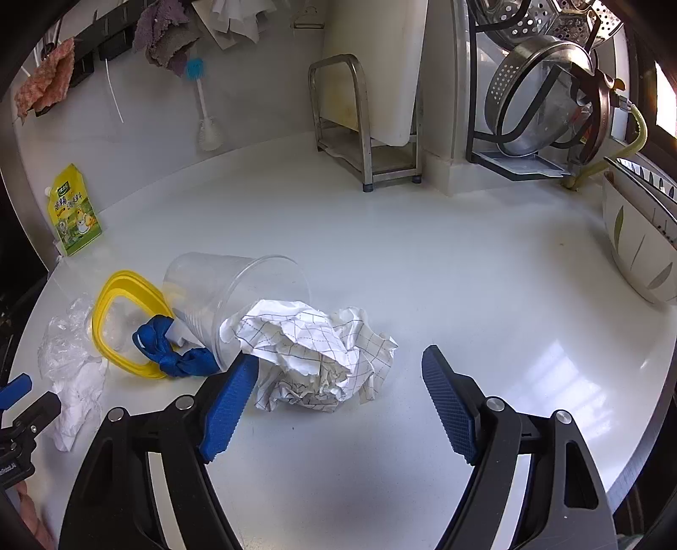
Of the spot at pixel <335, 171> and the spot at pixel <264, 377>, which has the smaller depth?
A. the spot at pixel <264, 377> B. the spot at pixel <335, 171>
A. the spot at pixel <264, 377>

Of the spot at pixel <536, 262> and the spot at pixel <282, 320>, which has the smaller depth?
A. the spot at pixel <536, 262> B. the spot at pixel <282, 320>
B. the spot at pixel <282, 320>

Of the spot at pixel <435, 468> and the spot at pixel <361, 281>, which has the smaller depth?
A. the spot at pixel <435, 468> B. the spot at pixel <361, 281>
A. the spot at pixel <435, 468>

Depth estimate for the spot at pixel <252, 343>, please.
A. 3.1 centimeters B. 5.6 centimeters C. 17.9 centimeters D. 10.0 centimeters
D. 10.0 centimeters

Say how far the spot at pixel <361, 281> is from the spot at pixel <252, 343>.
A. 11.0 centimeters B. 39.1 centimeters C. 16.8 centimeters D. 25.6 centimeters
A. 11.0 centimeters

